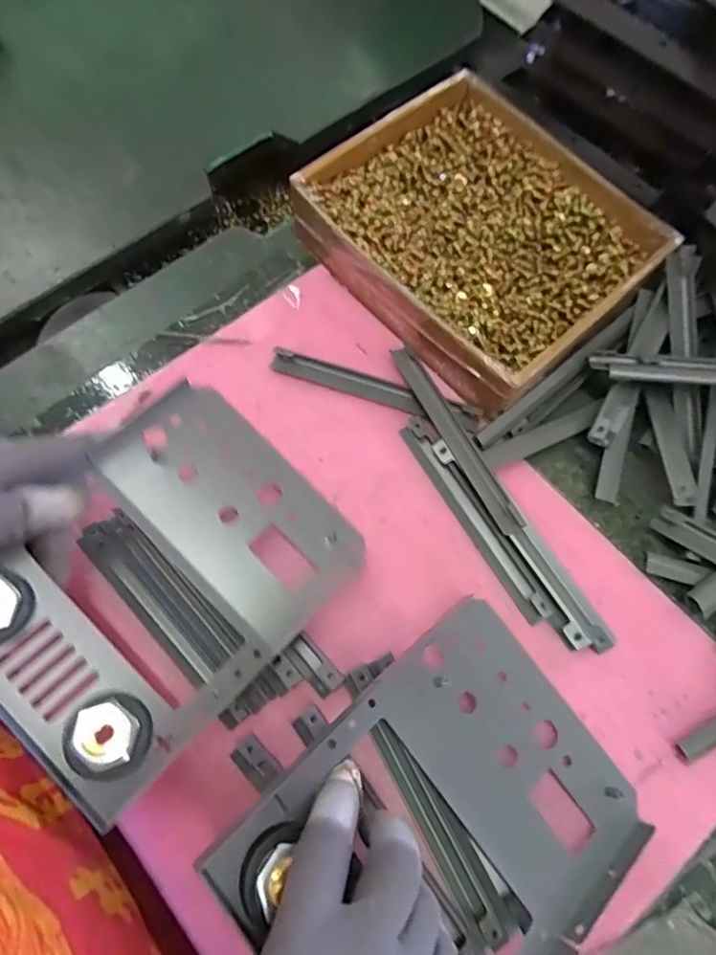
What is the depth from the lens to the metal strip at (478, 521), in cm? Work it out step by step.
Opposite edges: (409, 422), (547, 620)
Physical size across the line of sight ≈ 15.1 cm
Apparent size = √((547 - 409)² + (620 - 422)²) = 241 px
Focal length ≈ 570 px
Distance = focal length · physical size / apparent size = 570 · 15.1 / 241 = 35.7 cm
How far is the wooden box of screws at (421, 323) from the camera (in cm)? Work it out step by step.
Opposite edges: (367, 126), (590, 336)
Physical size across the line of sight ≈ 21.8 cm
Apparent size = √((590 - 367)² + (336 - 126)²) = 306 px
Distance = focal length · physical size / apparent size = 570 · 21.8 / 306 = 40.6 cm
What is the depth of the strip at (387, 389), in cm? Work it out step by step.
Opposite edges: (273, 357), (478, 422)
Physical size across the line of sight ≈ 14.6 cm
Apparent size = √((478 - 273)² + (422 - 357)²) = 215 px
Distance = focal length · physical size / apparent size = 570 · 14.6 / 215 = 38.7 cm
